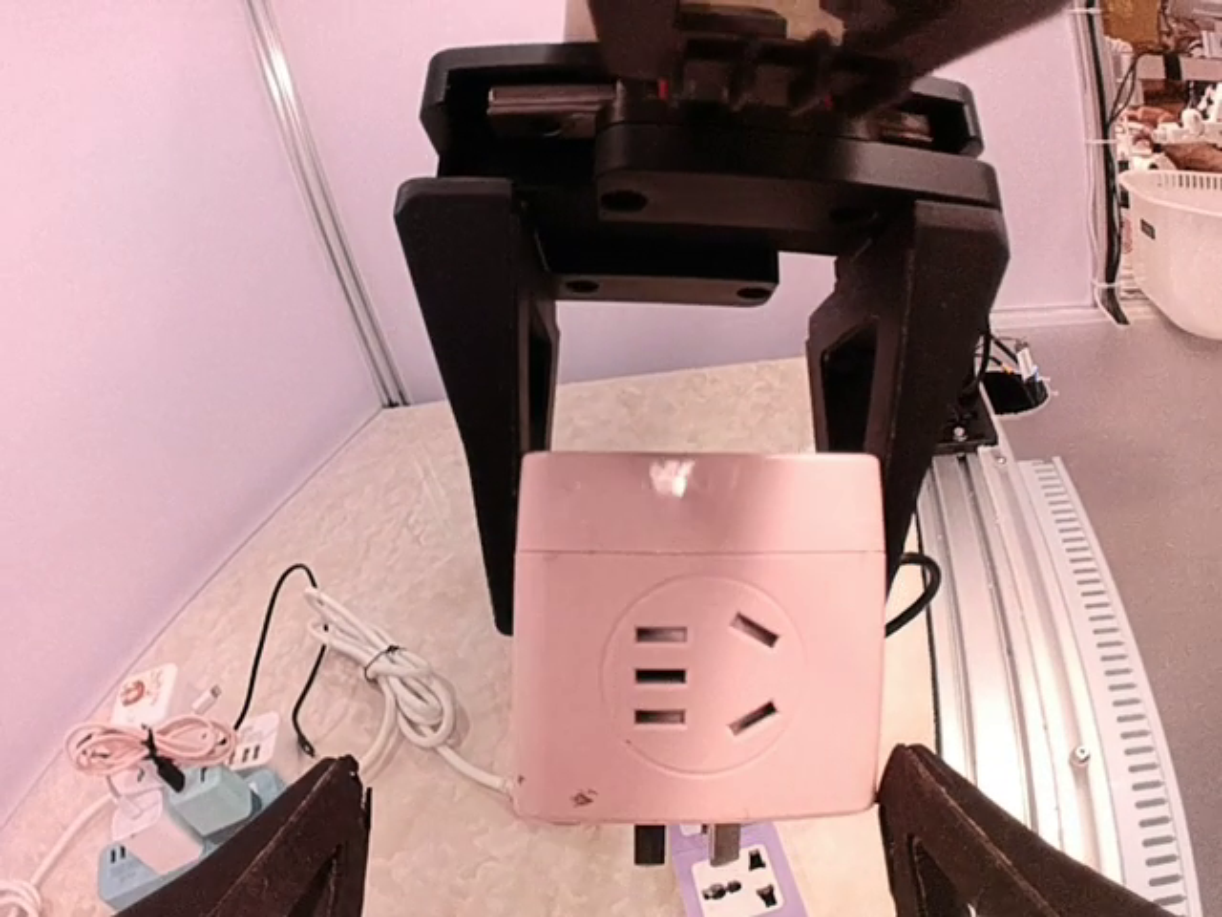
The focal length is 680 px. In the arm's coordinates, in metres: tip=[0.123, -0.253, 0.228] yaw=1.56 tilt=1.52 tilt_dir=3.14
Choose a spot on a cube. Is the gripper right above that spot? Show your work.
Cube: at (695, 648)
Where the gripper would land: (621, 793)
Gap right in the picture ≈ 0.016 m
Gap up in the picture ≈ 0.013 m
Picture right, in the arm's axes = (cos(yaw), sin(yaw)) = (cos(1.56), sin(1.56)) = (0.011, 1.000)
Picture up, in the arm's axes = (-sin(yaw), cos(yaw)) = (-1.000, 0.011)
Move = gap right × picture right + gap up × picture up = 0.016 × (0.011, 1.000) + 0.013 × (-1.000, 0.011) = (-0.013, 0.016) m
Goal = tip + move = (0.123, -0.253) + (-0.013, 0.016) = (0.110, -0.237) m
Length of the move = √((-0.013)² + 0.016²) = 0.021 m
Lined up (within 0.02 m)? 0.021 ≥ 0.02, so no
